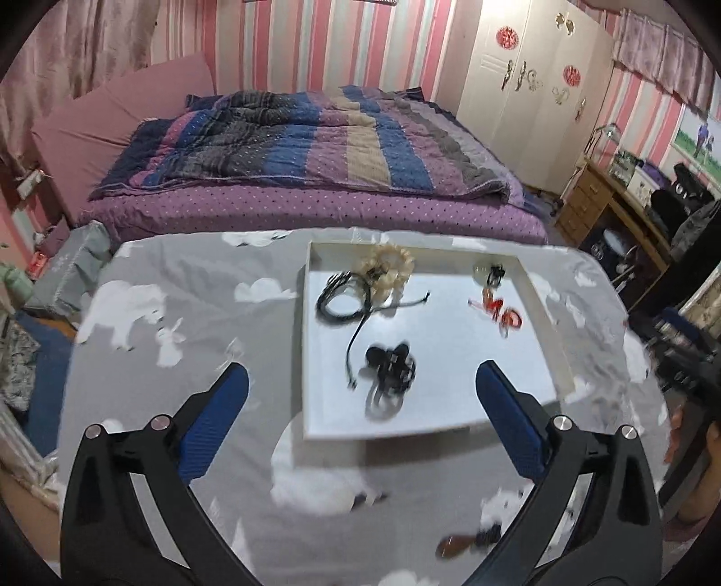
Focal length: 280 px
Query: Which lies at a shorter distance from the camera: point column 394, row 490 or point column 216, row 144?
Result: point column 394, row 490
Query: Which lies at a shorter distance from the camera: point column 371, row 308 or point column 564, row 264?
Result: point column 371, row 308
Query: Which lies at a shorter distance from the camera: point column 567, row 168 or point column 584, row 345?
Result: point column 584, row 345
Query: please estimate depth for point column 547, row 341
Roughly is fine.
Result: 0.32 m
